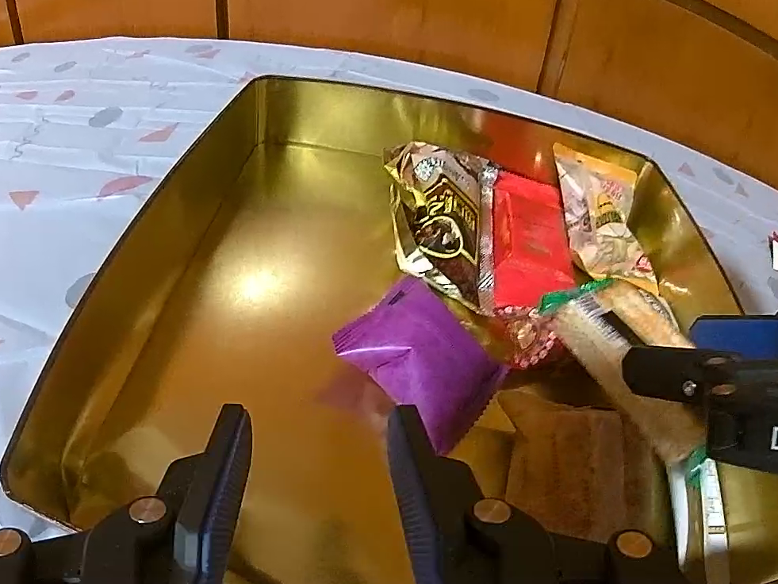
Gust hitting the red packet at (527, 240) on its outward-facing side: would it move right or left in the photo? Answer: Left.
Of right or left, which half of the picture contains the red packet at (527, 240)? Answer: Right.
